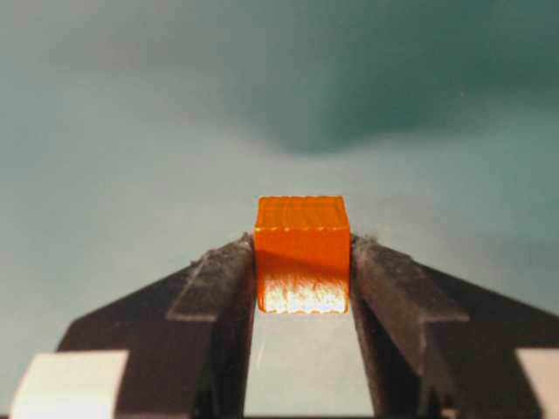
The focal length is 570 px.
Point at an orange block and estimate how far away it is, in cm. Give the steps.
Pixel: (302, 244)
Opposite edges: (302, 196), (302, 312)
Apparent size = 312 − 196 = 116 px
Actual size ≈ 2.9 cm
Distance = focal length × actual size / apparent size = 570 × 2.9 / 116 = 14.2 cm
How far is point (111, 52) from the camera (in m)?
0.175
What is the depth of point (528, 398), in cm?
7.5
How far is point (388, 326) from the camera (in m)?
0.109
